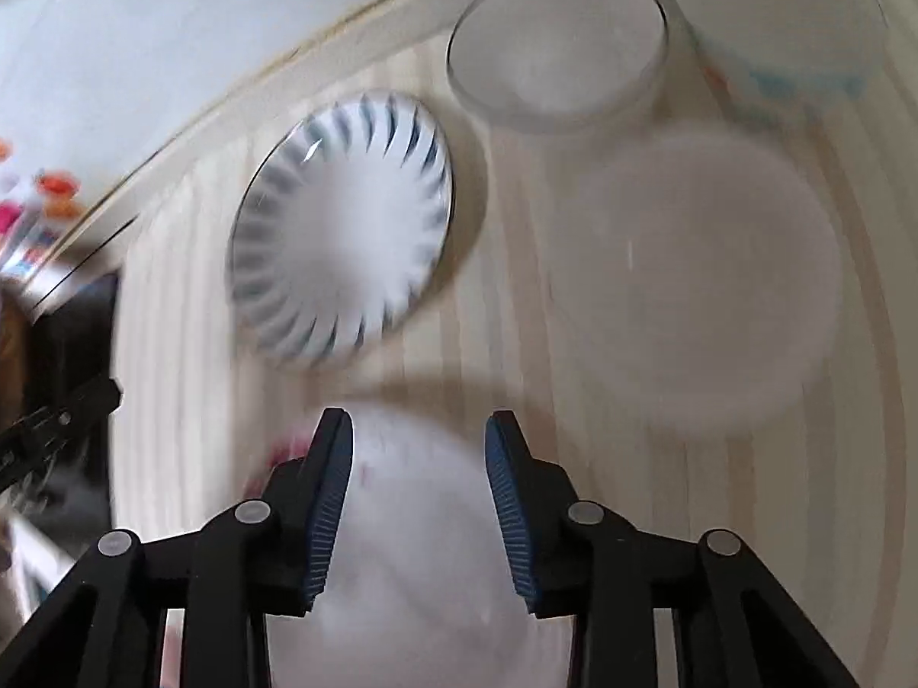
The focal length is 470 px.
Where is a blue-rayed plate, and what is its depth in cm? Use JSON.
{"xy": [341, 222], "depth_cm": 30.3}
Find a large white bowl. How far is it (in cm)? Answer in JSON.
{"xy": [693, 270], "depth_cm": 16.2}
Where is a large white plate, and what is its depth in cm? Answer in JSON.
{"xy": [418, 663], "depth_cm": 20.8}
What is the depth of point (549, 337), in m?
0.220
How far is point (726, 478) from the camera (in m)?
0.162
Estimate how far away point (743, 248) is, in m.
0.151
